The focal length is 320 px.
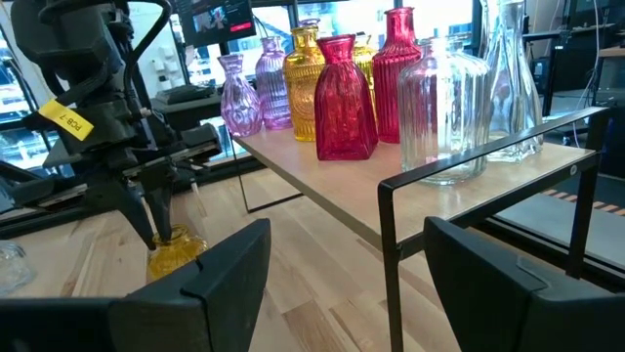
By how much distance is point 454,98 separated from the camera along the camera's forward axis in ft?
0.676

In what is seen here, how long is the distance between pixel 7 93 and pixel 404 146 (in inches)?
139.97

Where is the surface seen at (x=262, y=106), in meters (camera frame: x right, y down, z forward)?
(-0.083, -0.105, 0.467)

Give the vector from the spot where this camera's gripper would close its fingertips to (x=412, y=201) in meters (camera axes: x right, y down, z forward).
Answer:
(0.051, -0.002, 0.097)

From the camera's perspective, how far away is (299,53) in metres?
0.365

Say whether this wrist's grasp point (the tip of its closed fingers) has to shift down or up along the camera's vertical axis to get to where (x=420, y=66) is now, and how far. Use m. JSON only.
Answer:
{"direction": "up", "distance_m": 0.093}

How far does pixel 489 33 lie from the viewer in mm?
235

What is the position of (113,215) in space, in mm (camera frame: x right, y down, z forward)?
(-408, 76, 625)

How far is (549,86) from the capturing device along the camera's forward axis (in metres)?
3.146

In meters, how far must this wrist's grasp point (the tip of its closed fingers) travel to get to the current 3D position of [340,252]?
0.318

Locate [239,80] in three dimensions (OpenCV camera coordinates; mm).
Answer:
(-110, -134, 440)

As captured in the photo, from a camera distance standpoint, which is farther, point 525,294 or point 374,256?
point 374,256

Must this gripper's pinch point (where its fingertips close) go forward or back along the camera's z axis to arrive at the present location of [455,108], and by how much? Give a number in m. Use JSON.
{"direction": "forward", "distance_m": 0.099}

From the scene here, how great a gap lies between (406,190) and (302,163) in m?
0.120

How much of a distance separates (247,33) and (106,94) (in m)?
0.928

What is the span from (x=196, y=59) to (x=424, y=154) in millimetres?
3101

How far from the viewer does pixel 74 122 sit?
25.6 cm

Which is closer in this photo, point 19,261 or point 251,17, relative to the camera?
point 19,261

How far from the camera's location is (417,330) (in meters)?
0.288

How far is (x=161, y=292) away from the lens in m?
0.058

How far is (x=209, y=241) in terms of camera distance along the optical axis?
1.601ft

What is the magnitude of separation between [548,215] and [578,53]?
3338 mm

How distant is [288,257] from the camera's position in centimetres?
41.9

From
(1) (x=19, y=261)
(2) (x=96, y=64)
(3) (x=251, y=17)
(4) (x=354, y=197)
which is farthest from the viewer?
(3) (x=251, y=17)

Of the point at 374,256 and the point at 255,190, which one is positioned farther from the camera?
the point at 255,190

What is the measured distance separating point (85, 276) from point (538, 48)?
13.195 feet

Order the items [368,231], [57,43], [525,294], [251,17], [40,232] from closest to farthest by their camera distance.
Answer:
[525,294], [368,231], [57,43], [40,232], [251,17]
